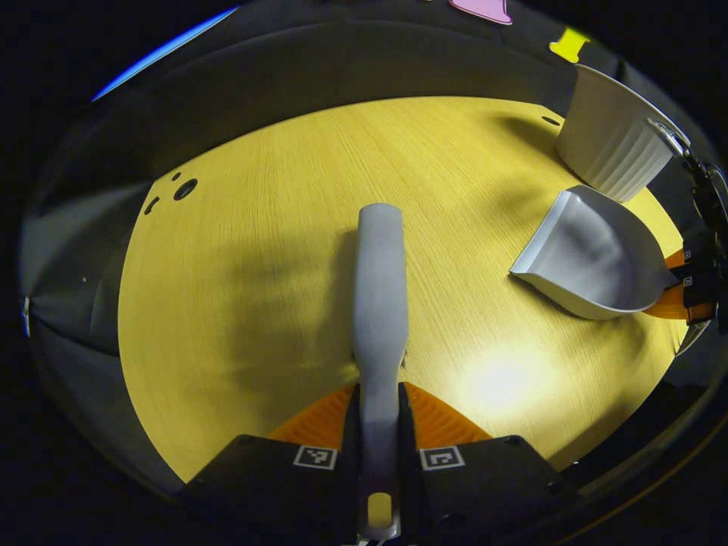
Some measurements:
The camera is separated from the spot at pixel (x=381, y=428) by 9 cm.
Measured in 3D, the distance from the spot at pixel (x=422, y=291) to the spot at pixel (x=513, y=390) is 14 cm.
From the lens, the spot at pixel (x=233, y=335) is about 21 cm away.
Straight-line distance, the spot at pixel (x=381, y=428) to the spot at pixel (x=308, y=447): 4 cm.
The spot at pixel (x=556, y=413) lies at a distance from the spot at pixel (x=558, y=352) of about 8 cm.
